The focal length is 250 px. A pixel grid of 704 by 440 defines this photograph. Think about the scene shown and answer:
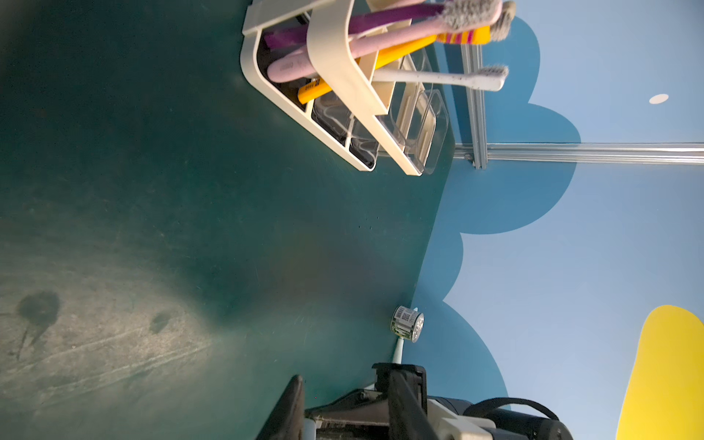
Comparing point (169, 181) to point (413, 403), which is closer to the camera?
point (413, 403)

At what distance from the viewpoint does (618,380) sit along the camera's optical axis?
56.8 centimetres

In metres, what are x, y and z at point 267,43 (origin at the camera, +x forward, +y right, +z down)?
(0.207, -0.067, -0.155)

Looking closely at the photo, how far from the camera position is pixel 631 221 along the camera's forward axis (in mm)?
615

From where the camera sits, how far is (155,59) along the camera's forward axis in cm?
16.4

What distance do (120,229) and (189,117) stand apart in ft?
0.292

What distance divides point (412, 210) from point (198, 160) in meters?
0.492

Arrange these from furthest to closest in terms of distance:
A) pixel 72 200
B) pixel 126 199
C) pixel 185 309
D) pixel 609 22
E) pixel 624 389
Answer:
pixel 624 389 > pixel 609 22 > pixel 185 309 > pixel 126 199 > pixel 72 200

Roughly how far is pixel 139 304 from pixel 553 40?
71.9cm

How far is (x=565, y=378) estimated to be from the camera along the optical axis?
0.604 metres

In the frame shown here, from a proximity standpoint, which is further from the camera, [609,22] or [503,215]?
[503,215]

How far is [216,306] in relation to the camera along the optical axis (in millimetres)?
238

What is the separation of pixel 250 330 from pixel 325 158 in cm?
21.2

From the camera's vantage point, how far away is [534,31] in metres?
0.452

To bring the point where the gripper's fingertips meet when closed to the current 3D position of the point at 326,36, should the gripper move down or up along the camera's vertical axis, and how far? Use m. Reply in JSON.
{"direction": "up", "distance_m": 0.170}

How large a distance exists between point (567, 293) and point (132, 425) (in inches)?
33.96

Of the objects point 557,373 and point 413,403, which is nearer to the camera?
point 413,403

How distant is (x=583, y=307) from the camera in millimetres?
617

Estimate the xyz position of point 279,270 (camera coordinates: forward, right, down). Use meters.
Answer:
(0.293, -0.080, 0.034)

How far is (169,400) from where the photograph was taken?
0.220 metres

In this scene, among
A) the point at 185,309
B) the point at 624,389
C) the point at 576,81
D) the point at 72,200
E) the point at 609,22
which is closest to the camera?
the point at 72,200

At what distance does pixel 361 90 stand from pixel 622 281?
0.806 meters

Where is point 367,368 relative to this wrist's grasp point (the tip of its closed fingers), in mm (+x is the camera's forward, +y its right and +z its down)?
(488, 50, 233)

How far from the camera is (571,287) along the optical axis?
63.4cm

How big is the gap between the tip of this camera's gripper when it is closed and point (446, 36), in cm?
16.4

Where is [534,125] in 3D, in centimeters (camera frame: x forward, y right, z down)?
(65.5, 50.1, -28.4)

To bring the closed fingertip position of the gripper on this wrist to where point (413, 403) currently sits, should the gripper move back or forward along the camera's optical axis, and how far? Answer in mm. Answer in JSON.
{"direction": "back", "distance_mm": 20}
